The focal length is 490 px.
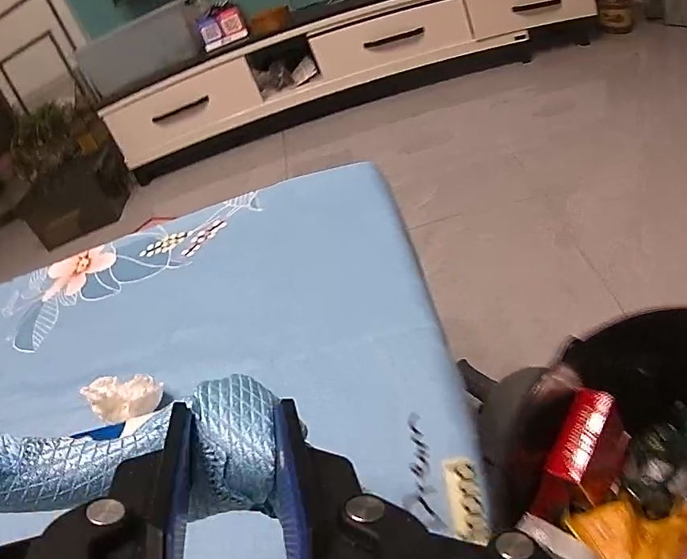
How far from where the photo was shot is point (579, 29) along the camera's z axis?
173.8cm

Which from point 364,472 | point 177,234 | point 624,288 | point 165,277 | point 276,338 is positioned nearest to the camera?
point 364,472

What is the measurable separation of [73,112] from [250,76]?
30.51 inches

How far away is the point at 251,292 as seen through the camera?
0.387 m

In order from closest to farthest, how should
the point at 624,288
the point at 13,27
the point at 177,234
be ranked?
1. the point at 177,234
2. the point at 624,288
3. the point at 13,27

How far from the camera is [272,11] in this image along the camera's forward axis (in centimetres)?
159.0

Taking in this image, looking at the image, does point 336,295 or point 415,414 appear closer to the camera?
point 415,414

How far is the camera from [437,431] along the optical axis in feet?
0.819

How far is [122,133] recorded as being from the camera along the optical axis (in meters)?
1.697

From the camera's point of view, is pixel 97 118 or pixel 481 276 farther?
pixel 97 118

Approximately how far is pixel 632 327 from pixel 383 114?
155.6cm

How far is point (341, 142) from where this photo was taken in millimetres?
1606

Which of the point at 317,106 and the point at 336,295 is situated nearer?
the point at 336,295

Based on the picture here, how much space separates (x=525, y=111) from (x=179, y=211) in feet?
3.882

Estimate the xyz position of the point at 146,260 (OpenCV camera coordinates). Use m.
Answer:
(-0.202, -0.020, 0.481)

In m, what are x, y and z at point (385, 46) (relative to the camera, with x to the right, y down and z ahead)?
(0.185, -0.836, 1.649)

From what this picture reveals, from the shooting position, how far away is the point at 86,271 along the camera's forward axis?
505 mm

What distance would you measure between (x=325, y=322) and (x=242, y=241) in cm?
15.3

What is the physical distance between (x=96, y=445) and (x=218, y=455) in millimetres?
38

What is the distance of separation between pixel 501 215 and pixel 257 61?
3.617 ft

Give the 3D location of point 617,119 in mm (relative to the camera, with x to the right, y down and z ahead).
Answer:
(841, -463, 1254)

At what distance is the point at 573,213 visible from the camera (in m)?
1.013

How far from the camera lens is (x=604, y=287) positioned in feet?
2.744
